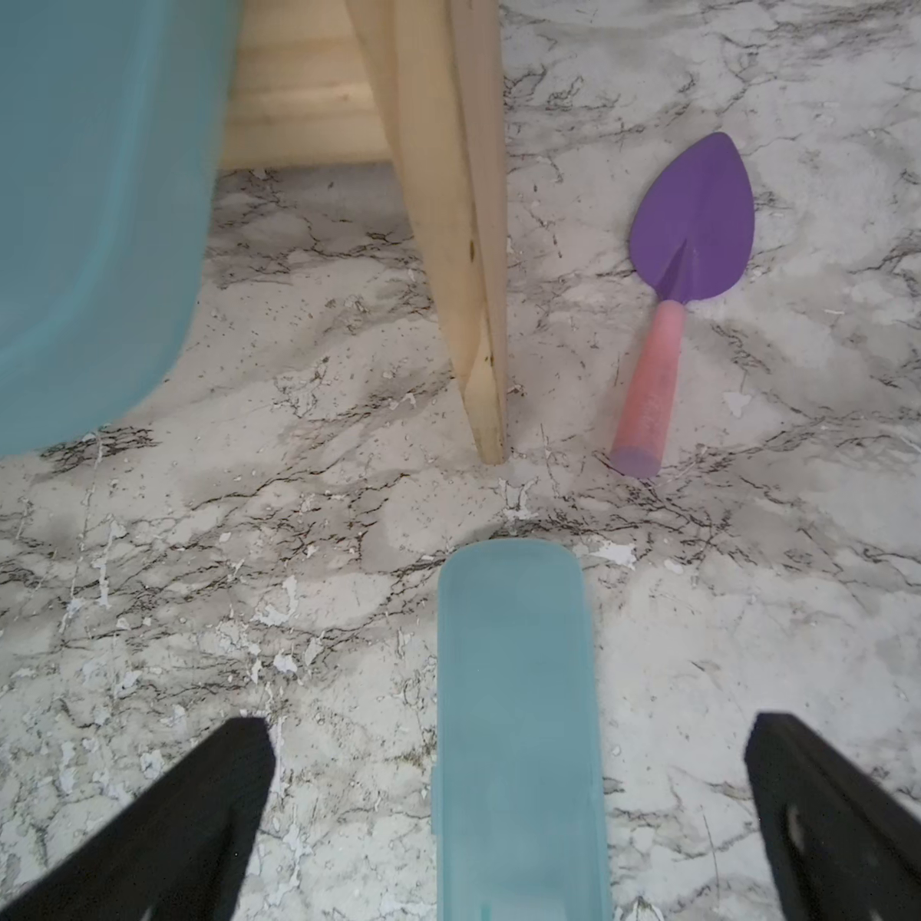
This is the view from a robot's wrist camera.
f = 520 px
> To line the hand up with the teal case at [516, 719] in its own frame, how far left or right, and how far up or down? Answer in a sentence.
In gripper coordinates, pointing the fingers straight at the teal case at [516, 719] calls for a shift of 0.9 cm right and 12.3 cm down.
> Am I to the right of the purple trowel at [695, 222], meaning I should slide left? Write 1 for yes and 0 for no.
0
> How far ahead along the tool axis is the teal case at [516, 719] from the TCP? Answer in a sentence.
The fingertips would draw level with the teal case at [516, 719] after a forward move of 10.4 cm.
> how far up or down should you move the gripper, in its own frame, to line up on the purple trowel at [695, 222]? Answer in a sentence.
For the arm to point straight at the purple trowel at [695, 222], its up/down shift in the gripper's own frame is 6.7 cm up.
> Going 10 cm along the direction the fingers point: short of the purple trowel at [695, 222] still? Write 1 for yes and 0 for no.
1
